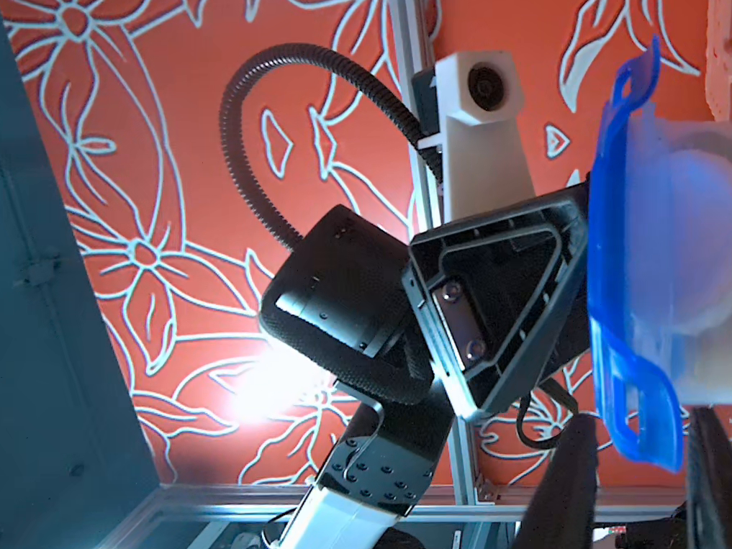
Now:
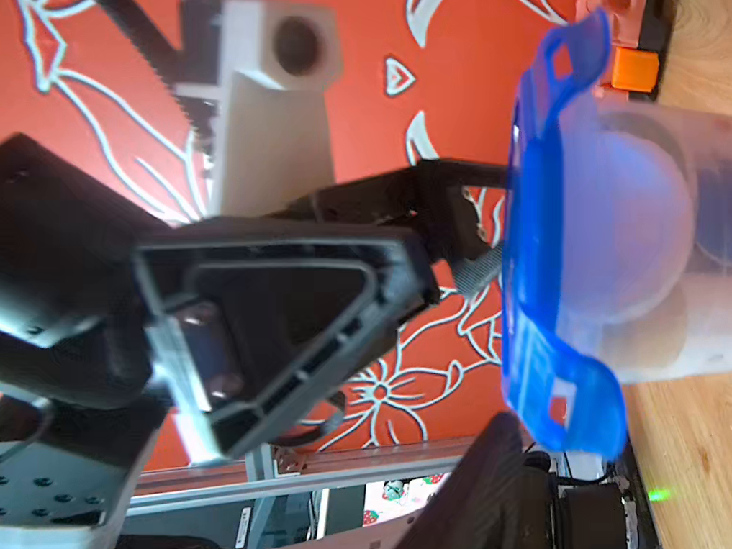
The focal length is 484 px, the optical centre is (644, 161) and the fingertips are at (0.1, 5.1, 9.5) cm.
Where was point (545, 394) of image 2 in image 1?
[622, 403]
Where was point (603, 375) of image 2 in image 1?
[666, 385]
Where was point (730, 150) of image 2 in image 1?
out of view
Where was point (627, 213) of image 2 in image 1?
[695, 228]
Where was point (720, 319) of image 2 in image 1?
out of view
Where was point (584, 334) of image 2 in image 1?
[651, 344]
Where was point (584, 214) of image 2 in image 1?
[643, 227]
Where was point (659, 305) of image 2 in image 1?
[730, 319]
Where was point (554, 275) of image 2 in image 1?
[619, 287]
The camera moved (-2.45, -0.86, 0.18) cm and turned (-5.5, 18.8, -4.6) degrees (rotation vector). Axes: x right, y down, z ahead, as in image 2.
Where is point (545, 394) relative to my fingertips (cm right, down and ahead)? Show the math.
Match in image 1: (622, 403)
Lens distortion: small
With the camera's turn undone = (622, 403) rotated by (5.5, -18.8, 4.6) degrees = (440, 354)
Parallax in x = 440 - 545 = -105 px
Pixels from centre = 440 - 644 = -204 px
Depth = (focal length * move right - pixels from centre * move ahead) / parallax = (484 * (-2.45) - (-204) * 0.18) / (-105) = (-1185.8 - (-36.72)) / (-105) = -1149.08 / (-105) = 10.9 cm
Right of the camera ~ -2.2 cm
Down from the camera ~ 4.9 cm
From the fingertips = (right, down, depth) - fingertips = (-2.2, 4.9, 10.9) - (0.1, 5.1, 9.5) = (-2.3, -0.2, 1.4) cm
Between the fingers? maybe
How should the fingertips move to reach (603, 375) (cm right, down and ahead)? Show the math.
Match in image 1: (666, 385)
Lens distortion: small
With the camera's turn undone = (666, 385) rotated by (5.5, -18.8, 4.6) degrees = (489, 334)
Parallax in x = 489 - 603 = -114 px
Pixels from centre = 489 - 644 = -155 px
Depth = (focal length * move right - pixels from centre * move ahead) / parallax = (484 * (-2.45) - (-155) * 0.18) / (-114) = (-1185.8 - (-27.9)) / (-114) = -1157.9 / (-114) = 10.2 cm
Right of the camera ~ -0.9 cm
Down from the camera ~ 4.2 cm
From the fingertips = (right, down, depth) - fingertips = (-0.9, 4.2, 10.2) - (0.1, 5.1, 9.5) = (-1.0, -0.9, 0.7) cm
Between the fingers? maybe
